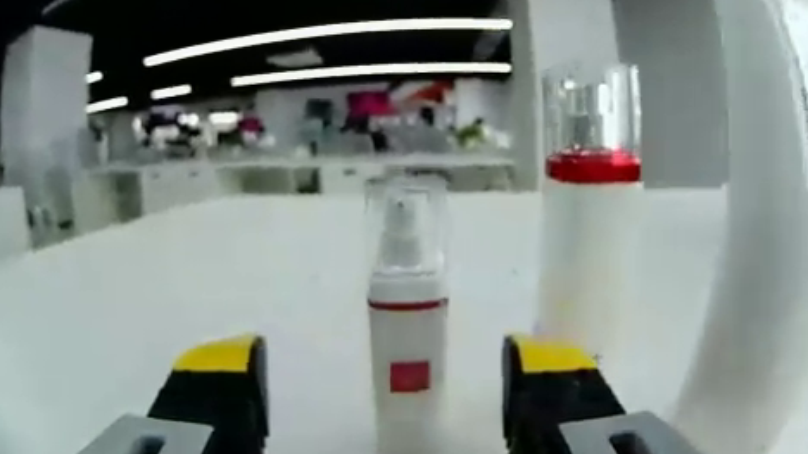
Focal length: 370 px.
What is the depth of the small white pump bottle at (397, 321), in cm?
12.9
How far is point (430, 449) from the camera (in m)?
0.134
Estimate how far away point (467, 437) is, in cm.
14.0
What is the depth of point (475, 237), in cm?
49.9
